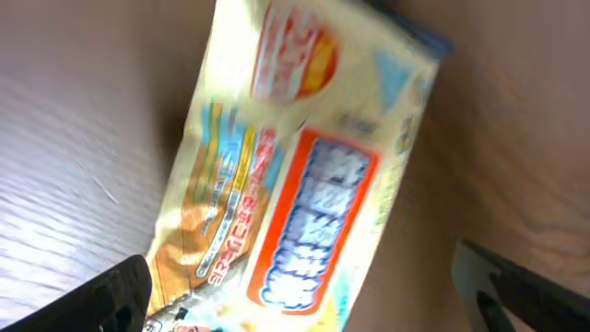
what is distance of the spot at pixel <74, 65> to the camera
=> 12.4 centimeters
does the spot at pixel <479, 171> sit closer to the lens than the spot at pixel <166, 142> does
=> no
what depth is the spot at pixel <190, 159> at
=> 13.9 centimeters
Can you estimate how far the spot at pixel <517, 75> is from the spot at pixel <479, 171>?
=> 7.9 centimeters
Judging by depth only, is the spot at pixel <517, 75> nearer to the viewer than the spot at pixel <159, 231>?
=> no
